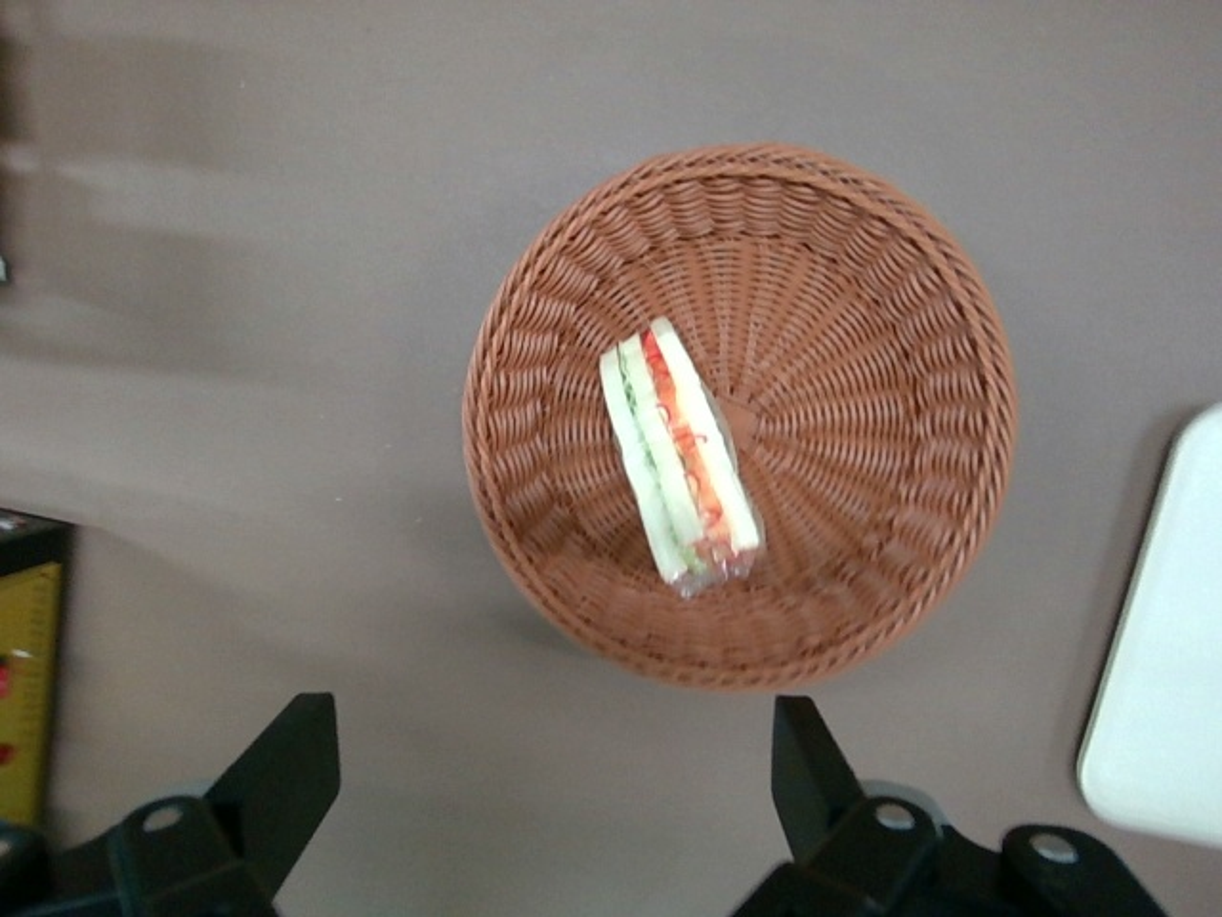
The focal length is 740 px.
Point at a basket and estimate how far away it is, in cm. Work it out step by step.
Position in the image: (900, 327)
Edges: (617, 662), (862, 172)
Size in pixels = sqrt((862 - 617)^2 + (662 - 172)^2) = 548 px
Real size ≈ 29.1 cm
Distance from the camera = focal length * real size / size in pixels = 740 * 29.1 / 548 = 39.3 cm
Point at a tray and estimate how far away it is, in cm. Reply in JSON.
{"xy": [1167, 707], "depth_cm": 45.7}
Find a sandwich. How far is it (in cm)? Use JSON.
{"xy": [680, 459], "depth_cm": 35.5}
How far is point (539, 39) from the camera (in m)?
0.430
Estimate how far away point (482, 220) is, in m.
0.444
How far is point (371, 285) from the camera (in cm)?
45.3
